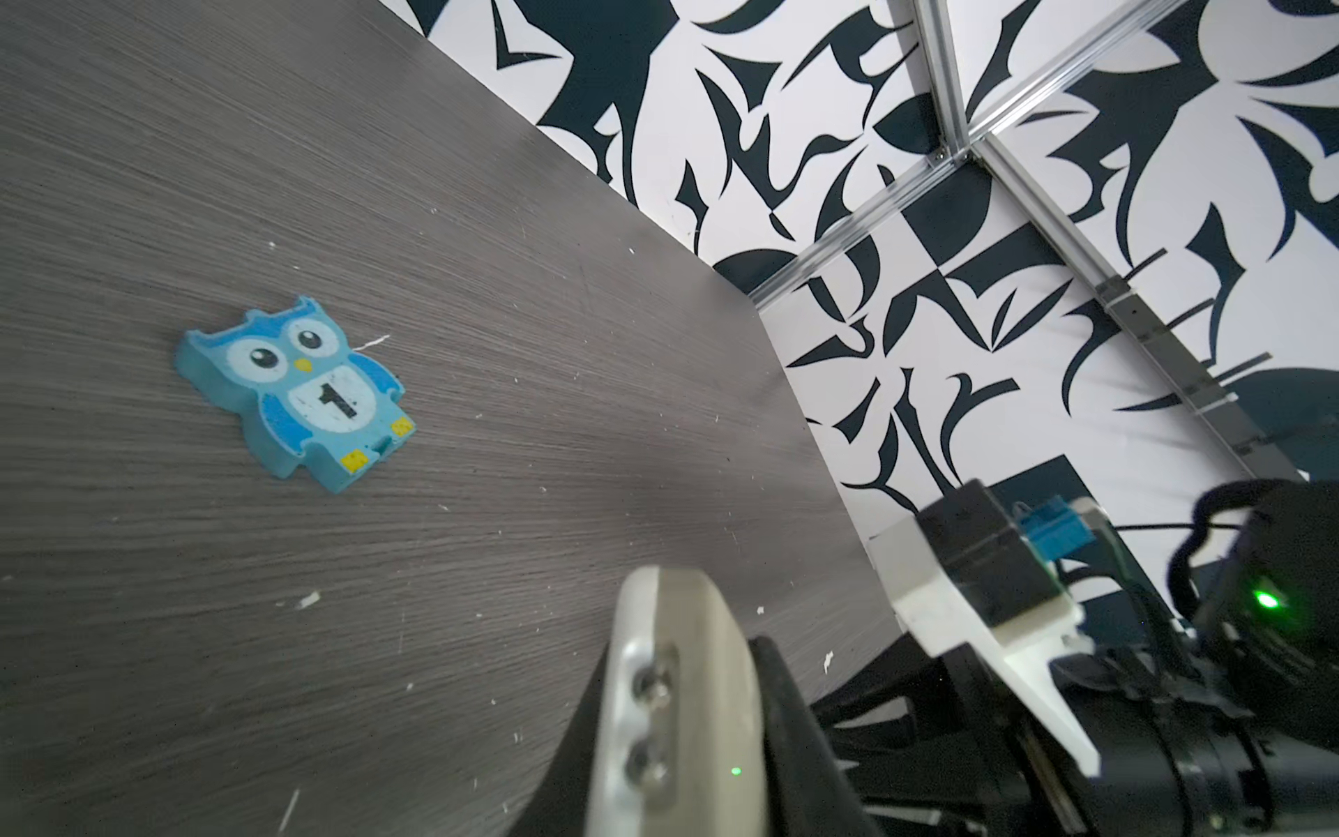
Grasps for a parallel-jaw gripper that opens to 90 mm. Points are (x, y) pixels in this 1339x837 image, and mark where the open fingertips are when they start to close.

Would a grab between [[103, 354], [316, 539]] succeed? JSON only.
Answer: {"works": false, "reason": "slips"}

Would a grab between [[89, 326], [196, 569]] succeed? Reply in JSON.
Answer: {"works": false, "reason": "misses"}

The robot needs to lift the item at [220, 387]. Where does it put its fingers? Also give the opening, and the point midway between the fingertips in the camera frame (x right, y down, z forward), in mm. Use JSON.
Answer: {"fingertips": [[225, 316], [390, 477]], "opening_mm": 84, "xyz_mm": [-157, 1, 195]}

